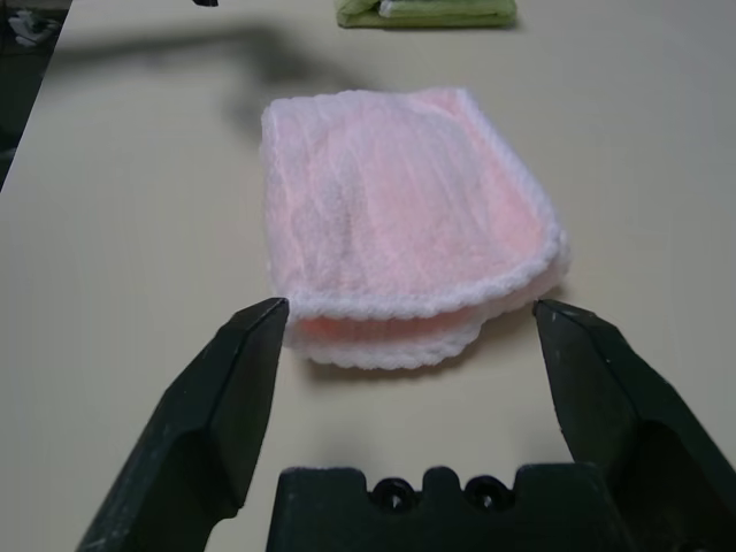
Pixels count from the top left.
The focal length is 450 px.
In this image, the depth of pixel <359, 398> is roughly 0.18 m.
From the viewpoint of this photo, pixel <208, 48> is 0.37 m away.
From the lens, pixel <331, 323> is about 0.19 m away.
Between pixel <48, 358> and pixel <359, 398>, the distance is 0.13 m.
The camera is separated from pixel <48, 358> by 0.18 m.
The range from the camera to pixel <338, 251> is 0.19 m.
